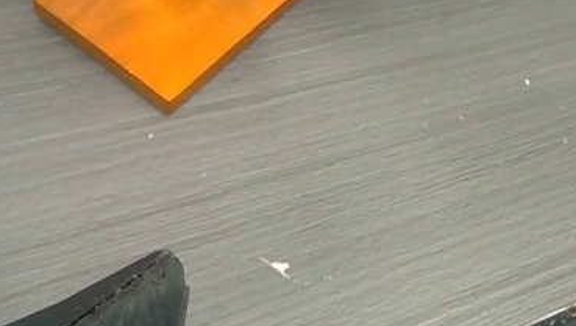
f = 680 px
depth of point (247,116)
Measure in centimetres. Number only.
50.7
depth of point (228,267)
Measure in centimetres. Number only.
45.1
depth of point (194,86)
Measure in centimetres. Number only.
49.8
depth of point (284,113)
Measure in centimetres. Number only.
51.3
